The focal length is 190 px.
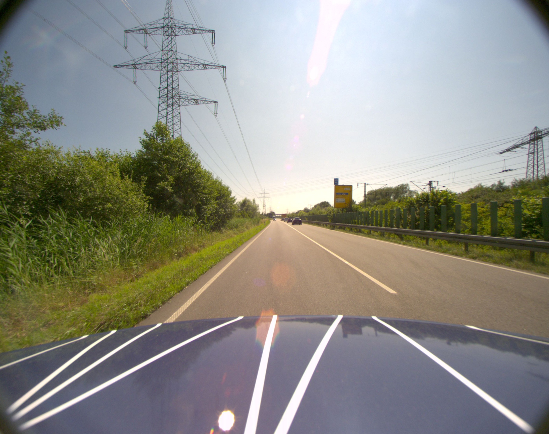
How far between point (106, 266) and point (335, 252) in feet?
27.0

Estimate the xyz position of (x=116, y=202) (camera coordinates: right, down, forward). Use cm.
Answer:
(-656, -69, 794)

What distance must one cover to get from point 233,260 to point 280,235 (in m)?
10.0

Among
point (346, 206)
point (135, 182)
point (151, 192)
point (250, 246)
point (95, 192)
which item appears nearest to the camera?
point (95, 192)

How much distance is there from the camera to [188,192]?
1407cm

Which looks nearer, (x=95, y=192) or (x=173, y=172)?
(x=95, y=192)

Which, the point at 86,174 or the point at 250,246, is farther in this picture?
the point at 250,246

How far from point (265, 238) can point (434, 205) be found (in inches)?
480

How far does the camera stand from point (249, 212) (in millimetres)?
52585

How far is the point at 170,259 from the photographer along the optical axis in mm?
7447

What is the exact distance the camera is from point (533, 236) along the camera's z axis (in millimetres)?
8422

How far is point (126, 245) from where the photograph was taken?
6.36 metres

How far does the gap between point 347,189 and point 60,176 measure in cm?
2640

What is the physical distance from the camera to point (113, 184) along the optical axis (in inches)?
285

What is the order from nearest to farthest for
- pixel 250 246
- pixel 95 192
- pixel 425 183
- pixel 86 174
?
1. pixel 95 192
2. pixel 86 174
3. pixel 250 246
4. pixel 425 183

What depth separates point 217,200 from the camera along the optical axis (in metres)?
22.6

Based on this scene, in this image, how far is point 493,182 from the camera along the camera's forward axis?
36.2 meters

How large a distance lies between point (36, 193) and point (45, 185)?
48 centimetres

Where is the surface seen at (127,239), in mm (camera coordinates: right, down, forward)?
(-5063, 687, 6602)

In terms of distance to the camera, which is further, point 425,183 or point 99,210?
point 425,183

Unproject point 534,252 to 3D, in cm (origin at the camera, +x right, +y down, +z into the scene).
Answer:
(722, 93, 538)

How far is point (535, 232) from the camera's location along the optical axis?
8.00m

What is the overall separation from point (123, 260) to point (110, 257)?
41.7 inches
